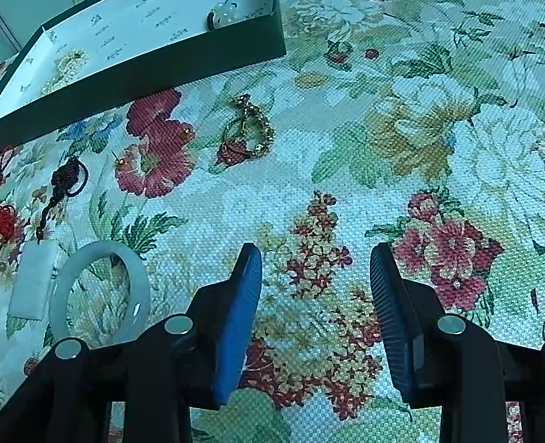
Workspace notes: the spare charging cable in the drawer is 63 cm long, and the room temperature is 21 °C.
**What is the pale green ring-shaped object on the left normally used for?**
It looks like a bangle, which is normally worn around the wrist as jewellery.

**Tell me how far into the scene the surface at <449, 209> sits, measured from the camera.**
15.9 cm.

**In the actual world, the surface at <498, 69> is how far from the point near <530, 134>?**
5.6 cm.

**Does the camera see the point near <530, 134> from a shorter distance than the surface at <432, 387>?**
No.

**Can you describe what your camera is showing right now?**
Black gripper fingers are held over a floral fabric with a pale green bangle, a dark cord with a pale rectangular piece, a small gold-coloured chain-like item and a dark-edged tray with a white inside.

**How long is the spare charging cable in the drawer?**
The spare charging cable is 63 cm long.

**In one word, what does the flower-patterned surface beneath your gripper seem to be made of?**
Fabric

